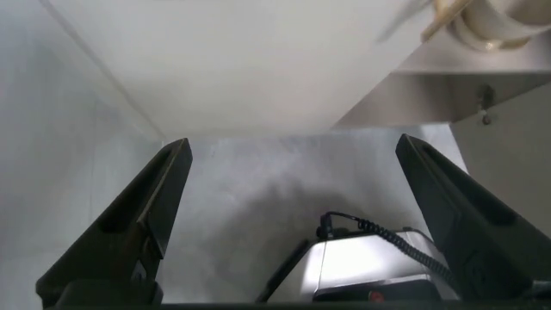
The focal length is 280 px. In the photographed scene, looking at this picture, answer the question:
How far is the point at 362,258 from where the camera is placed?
54.7 centimetres

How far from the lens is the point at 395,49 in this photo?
342mm

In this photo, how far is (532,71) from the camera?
495mm

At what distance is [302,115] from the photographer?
55.4 centimetres

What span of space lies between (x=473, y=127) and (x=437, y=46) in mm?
356

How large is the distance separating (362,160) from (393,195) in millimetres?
136

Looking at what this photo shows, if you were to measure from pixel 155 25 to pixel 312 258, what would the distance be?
466 millimetres

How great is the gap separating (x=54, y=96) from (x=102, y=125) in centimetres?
10.8

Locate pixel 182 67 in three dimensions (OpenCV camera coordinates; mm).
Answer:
(-103, -102, 313)

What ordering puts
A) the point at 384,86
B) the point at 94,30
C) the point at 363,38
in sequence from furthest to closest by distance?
the point at 384,86 > the point at 363,38 > the point at 94,30

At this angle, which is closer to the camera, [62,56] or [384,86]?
[62,56]

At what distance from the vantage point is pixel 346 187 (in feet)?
2.67

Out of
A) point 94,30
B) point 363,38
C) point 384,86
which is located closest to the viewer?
point 94,30

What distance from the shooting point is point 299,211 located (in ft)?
2.56

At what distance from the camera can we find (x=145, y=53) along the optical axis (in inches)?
10.95

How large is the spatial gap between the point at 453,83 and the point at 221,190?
2.300 feet

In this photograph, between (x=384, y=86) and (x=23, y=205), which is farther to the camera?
(x=384, y=86)

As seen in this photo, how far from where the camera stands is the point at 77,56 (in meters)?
0.27

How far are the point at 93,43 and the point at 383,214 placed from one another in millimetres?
788

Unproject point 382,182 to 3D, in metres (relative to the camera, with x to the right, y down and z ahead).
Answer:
(0.325, 0.071, 0.832)

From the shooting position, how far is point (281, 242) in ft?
2.48

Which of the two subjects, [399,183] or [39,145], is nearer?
[39,145]

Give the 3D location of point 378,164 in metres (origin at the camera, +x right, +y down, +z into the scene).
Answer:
(0.316, 0.018, 0.842)
